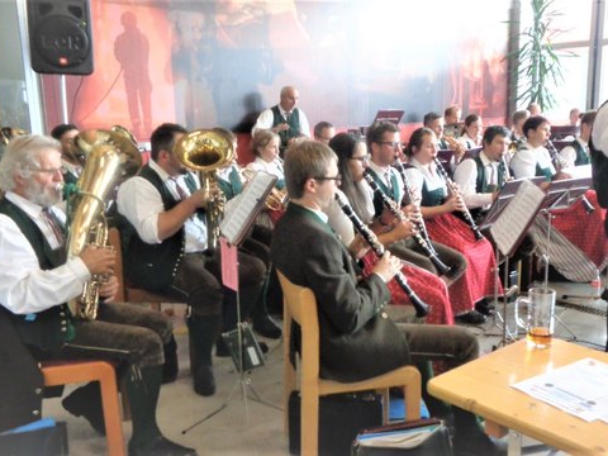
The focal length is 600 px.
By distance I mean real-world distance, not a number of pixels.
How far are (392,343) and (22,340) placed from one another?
1352mm

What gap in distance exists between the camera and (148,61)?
6.82 meters

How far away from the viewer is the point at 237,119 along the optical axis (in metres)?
7.63

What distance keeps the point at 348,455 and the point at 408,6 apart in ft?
26.8

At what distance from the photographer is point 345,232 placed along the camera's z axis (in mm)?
3147

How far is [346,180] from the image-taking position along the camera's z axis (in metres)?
3.40

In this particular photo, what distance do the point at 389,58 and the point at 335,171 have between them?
23.7 ft

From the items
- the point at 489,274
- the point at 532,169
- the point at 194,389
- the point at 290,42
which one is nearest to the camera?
the point at 194,389

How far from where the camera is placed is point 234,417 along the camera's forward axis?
118 inches

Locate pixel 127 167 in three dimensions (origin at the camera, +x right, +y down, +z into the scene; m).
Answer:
(-0.91, -0.31, 3.13)

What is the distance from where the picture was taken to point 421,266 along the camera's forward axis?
11.8 feet

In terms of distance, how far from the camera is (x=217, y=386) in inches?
132

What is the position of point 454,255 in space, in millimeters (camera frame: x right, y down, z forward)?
(972, 176, 3832)

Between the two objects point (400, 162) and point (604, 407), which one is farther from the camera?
point (400, 162)

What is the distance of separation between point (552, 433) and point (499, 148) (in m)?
3.55

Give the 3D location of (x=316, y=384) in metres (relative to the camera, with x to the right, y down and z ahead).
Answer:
(0.05, 0.58, 2.23)

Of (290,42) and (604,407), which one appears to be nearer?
(604,407)

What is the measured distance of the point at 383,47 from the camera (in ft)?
29.4

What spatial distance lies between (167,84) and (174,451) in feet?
17.1

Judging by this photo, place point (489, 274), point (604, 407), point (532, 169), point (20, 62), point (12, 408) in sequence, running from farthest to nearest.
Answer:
point (20, 62) > point (532, 169) > point (489, 274) > point (12, 408) > point (604, 407)

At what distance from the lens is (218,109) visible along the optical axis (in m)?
7.44

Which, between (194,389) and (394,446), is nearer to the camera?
(394,446)

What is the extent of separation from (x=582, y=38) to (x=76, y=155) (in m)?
9.43
